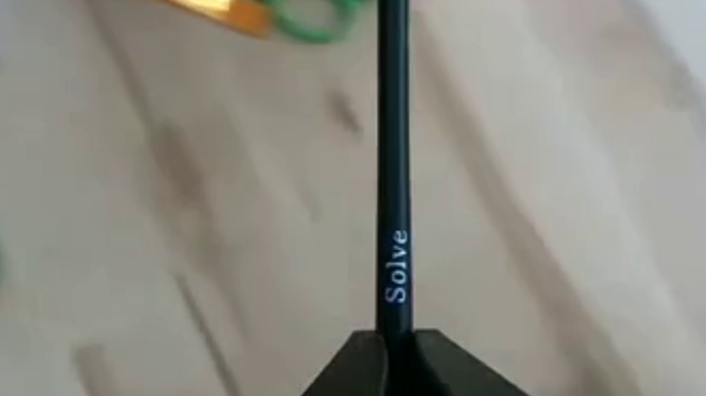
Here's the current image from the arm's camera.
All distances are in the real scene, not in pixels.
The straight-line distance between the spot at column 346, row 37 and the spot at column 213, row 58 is 2 in.
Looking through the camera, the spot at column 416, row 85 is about 11 in away.
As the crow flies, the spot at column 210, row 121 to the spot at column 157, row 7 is 2 in.
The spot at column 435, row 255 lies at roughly 10 in from the camera.
